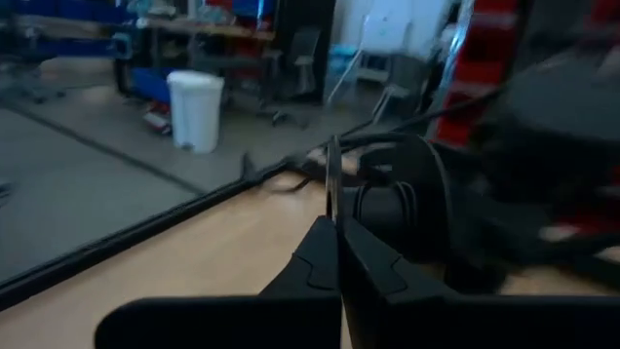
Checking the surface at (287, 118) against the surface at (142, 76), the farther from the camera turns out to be the surface at (287, 118).
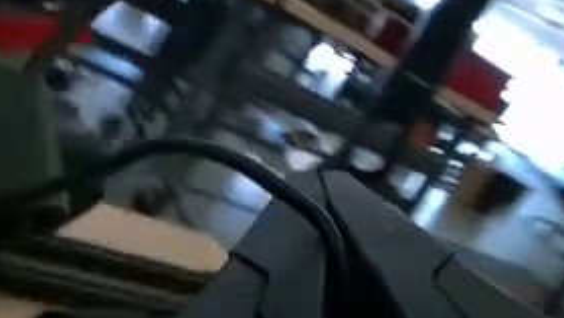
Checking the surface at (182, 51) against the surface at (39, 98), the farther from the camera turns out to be the surface at (182, 51).
